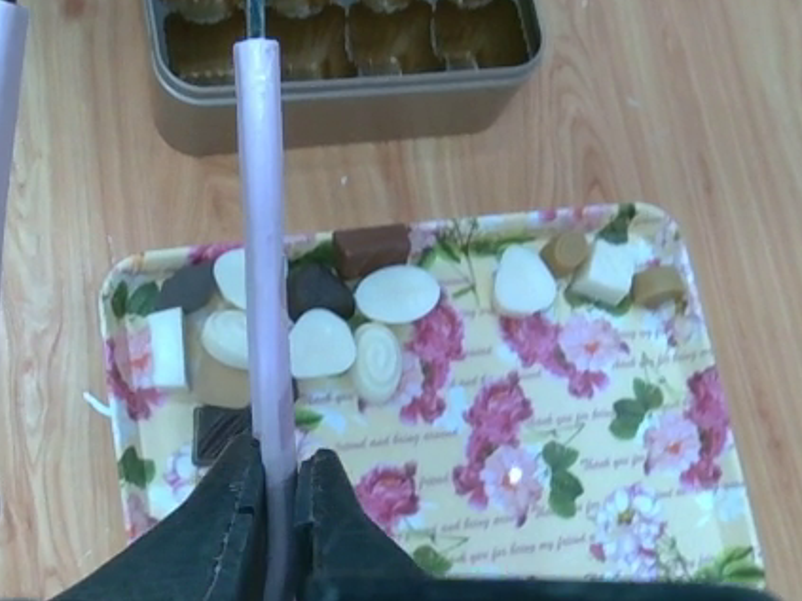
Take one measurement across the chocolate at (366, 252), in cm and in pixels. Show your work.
True size ≈ 3.6 cm
Edges: (336, 256), (409, 248)
Apparent size = √((409 - 336)² + (256 - 248)²) = 73 px
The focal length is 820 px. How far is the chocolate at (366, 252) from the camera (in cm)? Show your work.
Depth = focal length · true size / apparent size = 820 · 3.6 / 73 = 40.4 cm
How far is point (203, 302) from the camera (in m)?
0.38
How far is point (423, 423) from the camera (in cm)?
39.0
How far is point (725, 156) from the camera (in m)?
0.46
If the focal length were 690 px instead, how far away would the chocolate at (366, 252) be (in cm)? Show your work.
Depth = focal length · true size / apparent size = 690 · 3.6 / 73 = 34.0 cm
